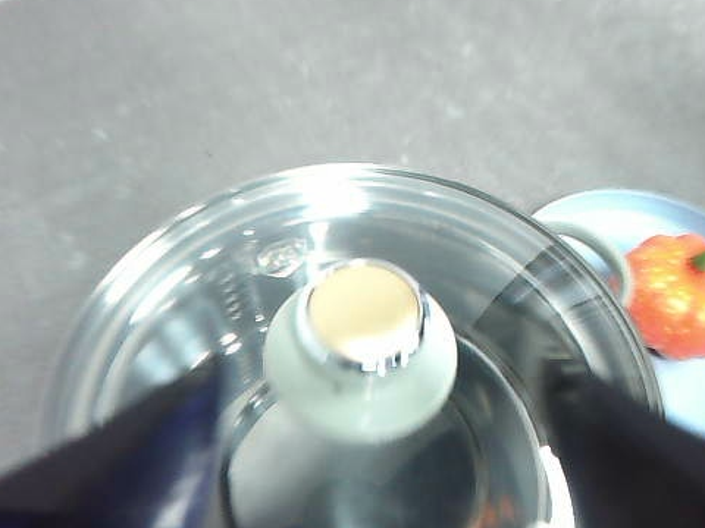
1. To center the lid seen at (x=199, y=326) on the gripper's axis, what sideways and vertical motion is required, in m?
Left: 0.089 m, down: 0.081 m
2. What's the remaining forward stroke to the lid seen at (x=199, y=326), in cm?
17.1 cm
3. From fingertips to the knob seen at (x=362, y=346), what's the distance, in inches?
3.1 in
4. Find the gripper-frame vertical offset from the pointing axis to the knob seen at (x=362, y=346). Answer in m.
Down: 0.035 m
